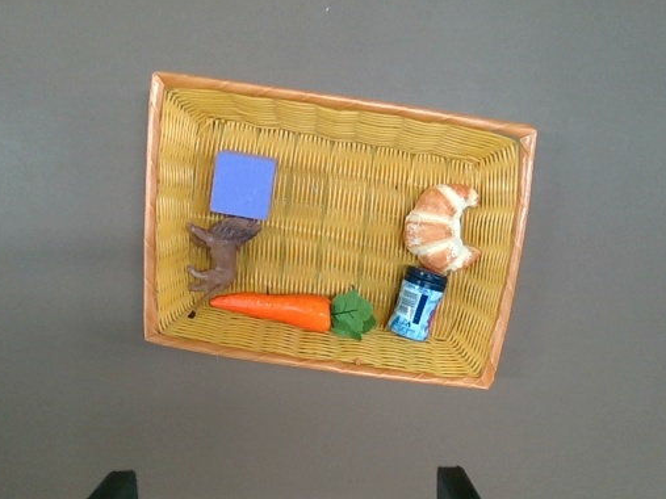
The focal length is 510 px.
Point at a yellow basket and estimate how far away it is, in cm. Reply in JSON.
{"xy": [356, 160], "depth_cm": 56.8}
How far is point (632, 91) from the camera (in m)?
0.556
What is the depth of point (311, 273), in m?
0.599
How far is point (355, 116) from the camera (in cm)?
51.5
